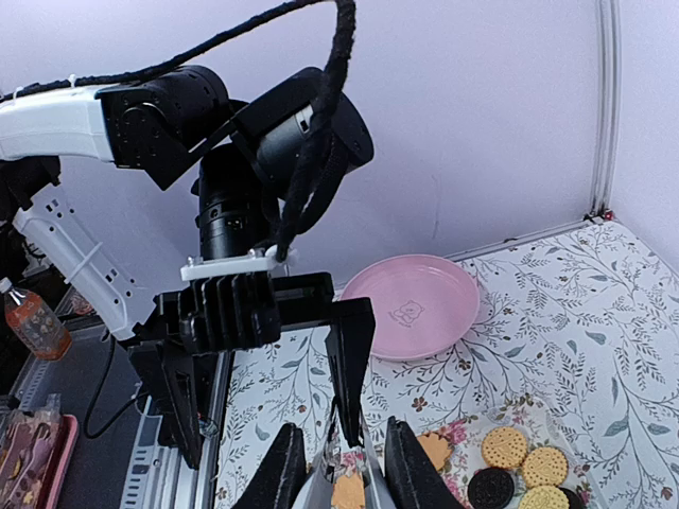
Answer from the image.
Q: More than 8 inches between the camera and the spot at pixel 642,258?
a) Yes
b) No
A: a) Yes
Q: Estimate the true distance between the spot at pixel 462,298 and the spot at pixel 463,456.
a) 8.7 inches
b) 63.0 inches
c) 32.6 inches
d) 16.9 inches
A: a) 8.7 inches
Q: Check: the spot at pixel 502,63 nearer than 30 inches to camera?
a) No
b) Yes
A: b) Yes
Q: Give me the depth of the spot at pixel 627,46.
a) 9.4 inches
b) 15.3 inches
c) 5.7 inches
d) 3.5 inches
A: b) 15.3 inches
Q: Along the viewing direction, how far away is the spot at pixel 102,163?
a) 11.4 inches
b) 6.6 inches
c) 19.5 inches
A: c) 19.5 inches
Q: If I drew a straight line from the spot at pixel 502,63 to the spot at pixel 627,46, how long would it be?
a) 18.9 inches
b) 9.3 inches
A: b) 9.3 inches
